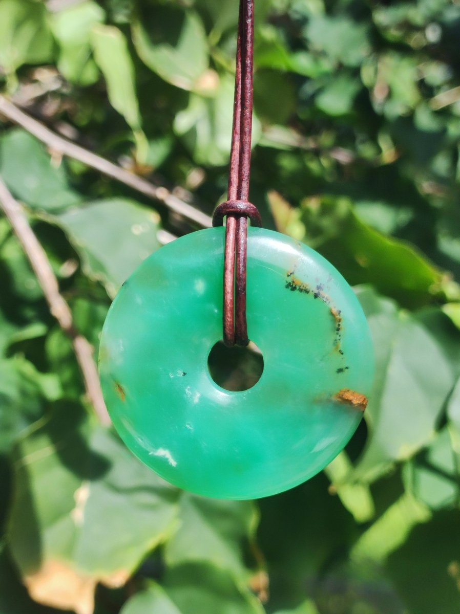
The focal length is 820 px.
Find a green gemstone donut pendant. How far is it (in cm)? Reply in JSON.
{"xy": [212, 413], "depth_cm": 13.0}
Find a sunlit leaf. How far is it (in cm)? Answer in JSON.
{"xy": [119, 79], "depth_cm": 21.5}
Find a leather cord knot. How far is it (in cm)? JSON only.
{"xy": [236, 212], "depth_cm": 13.0}
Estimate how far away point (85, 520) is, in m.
0.18
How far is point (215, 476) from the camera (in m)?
0.13
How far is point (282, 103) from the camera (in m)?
0.23
